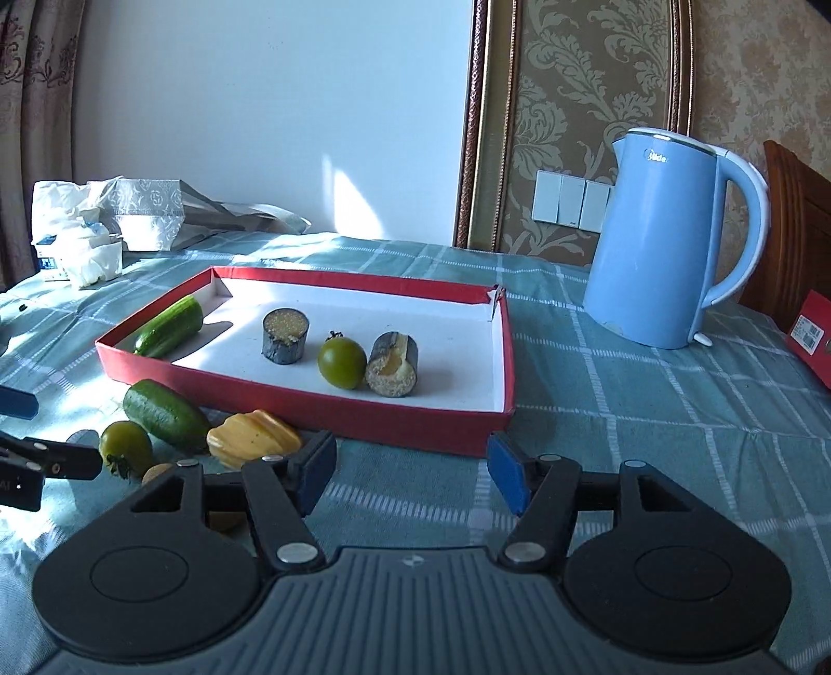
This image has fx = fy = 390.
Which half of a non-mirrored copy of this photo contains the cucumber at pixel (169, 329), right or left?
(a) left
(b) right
(a)
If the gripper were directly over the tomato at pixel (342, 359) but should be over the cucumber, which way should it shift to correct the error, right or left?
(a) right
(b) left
(b)
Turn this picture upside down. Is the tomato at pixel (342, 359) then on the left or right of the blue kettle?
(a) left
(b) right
(b)
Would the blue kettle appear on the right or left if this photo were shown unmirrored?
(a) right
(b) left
(a)
